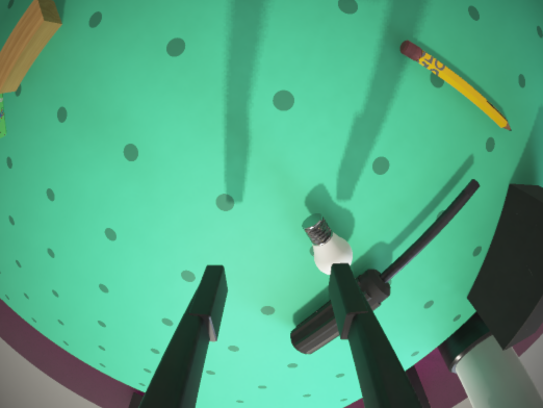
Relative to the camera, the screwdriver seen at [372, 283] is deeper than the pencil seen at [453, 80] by 3.6 cm.
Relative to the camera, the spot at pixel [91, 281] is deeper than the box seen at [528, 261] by 5.9 cm.
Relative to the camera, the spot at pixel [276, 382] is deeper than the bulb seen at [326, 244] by 8.9 cm.
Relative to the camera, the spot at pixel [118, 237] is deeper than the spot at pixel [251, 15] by 4.7 cm.
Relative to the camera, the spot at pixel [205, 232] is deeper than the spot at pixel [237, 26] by 4.2 cm.
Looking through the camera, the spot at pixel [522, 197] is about 10.5 cm away.
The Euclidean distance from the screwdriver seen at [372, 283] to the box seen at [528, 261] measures 11.8 cm.
